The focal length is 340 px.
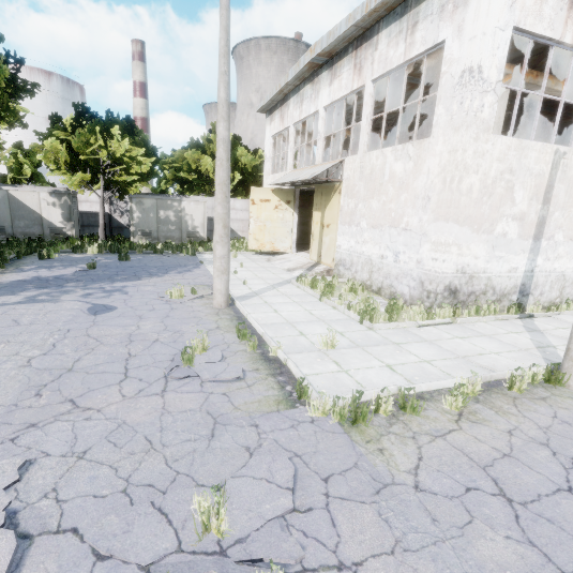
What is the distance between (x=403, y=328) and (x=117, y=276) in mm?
11088

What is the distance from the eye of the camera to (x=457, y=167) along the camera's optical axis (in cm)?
998

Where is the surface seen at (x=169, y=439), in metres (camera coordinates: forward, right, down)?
(4.38, -1.54, 2.02)

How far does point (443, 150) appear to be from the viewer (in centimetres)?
1043

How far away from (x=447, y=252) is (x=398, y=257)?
1.99 metres

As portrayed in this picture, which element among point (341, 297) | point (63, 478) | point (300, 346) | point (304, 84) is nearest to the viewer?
point (63, 478)

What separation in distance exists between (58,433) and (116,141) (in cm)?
2158

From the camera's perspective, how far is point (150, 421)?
472 centimetres

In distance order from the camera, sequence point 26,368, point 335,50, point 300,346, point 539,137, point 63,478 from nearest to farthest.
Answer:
1. point 63,478
2. point 26,368
3. point 300,346
4. point 335,50
5. point 539,137

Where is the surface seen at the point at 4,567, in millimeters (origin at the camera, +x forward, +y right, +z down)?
(2604, -2277, 2268)

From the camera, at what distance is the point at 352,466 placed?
415 centimetres

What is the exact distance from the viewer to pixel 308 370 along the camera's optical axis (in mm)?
6661

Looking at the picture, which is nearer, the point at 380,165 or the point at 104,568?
the point at 104,568

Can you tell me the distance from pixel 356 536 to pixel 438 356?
17.7ft

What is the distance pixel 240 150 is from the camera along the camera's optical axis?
108 ft

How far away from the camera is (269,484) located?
3690mm

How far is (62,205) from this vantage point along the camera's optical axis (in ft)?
74.9

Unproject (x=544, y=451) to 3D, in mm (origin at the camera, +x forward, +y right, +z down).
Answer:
(4718, 3521, 2261)

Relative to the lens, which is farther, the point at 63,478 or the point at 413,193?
the point at 413,193

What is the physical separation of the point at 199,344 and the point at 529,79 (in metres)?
15.9

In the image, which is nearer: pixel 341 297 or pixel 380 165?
pixel 341 297

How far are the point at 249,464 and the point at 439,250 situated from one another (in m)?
8.95

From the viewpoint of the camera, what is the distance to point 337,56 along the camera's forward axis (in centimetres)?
1602
